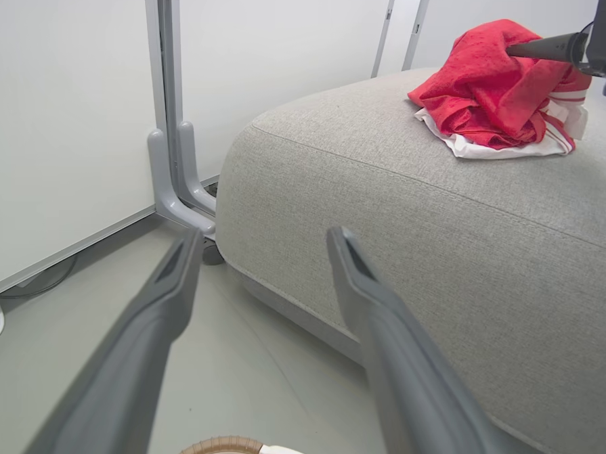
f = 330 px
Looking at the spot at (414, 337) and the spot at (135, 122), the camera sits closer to the spot at (414, 337).
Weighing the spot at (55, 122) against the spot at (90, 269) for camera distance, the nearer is the spot at (55, 122).
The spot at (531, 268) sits 29.9 cm from the camera.
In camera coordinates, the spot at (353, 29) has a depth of 116.1 cm.
